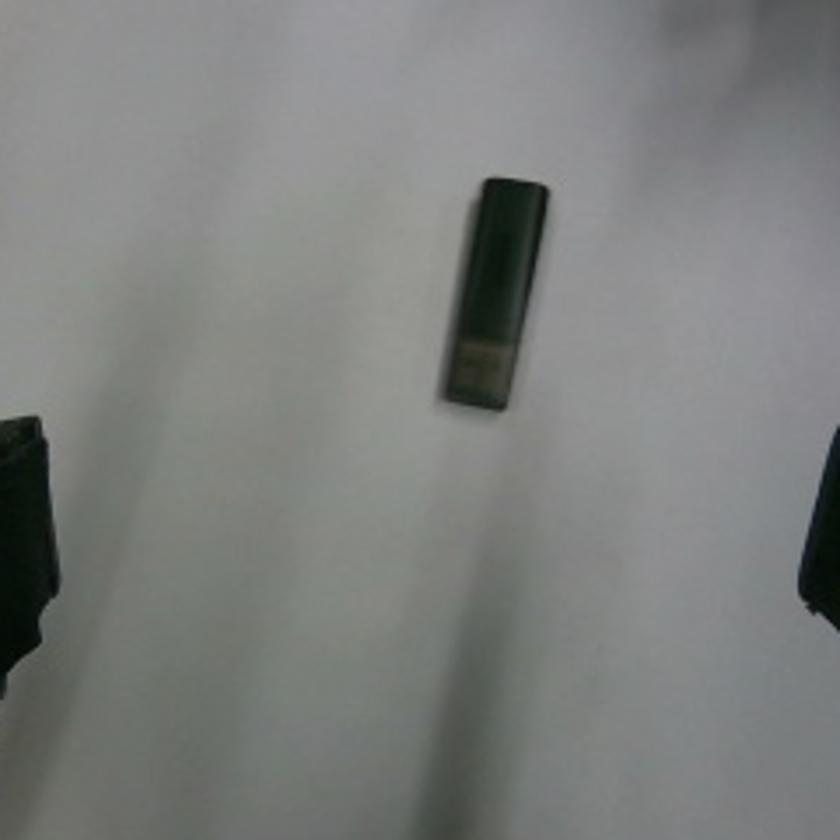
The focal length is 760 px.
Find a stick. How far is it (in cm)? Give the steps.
Position in the image: (498, 295)
Edge pixels: (459, 285), (528, 299)
Span in pixels = √((528 − 459)² + (299 − 285)²) = 70 px
True span ≈ 1.7 cm
Depth = focal length × true span / span in pixels = 760 × 1.7 / 70 = 18.5 cm
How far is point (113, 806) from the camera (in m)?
0.171
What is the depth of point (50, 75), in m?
0.232
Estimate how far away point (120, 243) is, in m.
0.213
